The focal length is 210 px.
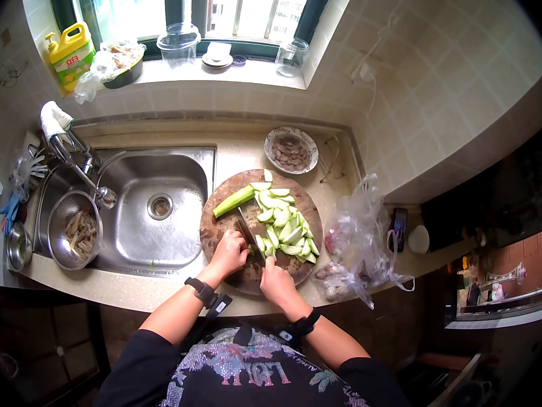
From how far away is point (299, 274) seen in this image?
53.0 cm

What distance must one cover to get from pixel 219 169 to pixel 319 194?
1.102 feet

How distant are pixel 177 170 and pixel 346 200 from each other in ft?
2.146

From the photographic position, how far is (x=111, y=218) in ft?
2.155

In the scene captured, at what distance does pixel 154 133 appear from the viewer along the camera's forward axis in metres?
0.600

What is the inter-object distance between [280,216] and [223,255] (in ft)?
0.615

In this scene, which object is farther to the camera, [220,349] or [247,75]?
[247,75]

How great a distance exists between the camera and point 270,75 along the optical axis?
525 millimetres

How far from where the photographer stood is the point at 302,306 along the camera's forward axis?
0.390 m

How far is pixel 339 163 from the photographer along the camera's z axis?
694 mm

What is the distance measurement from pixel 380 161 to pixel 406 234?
1.089 ft

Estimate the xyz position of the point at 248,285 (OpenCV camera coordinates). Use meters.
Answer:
(-0.055, 0.209, 0.502)

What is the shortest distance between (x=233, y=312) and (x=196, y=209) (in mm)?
436

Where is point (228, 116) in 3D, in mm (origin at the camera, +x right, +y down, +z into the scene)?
(-136, -280, 621)

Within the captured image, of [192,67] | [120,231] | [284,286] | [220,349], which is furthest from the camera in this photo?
[120,231]

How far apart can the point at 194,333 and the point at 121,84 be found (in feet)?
2.351

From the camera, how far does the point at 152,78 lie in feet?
1.453

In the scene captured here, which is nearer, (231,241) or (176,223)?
(231,241)

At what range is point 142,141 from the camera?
60.1cm

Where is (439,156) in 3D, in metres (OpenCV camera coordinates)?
(0.396, -0.104, 0.358)

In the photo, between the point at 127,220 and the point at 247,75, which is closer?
the point at 247,75

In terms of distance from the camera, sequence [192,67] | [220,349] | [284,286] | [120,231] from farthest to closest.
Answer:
1. [120,231]
2. [192,67]
3. [284,286]
4. [220,349]

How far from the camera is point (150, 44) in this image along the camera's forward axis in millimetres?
406
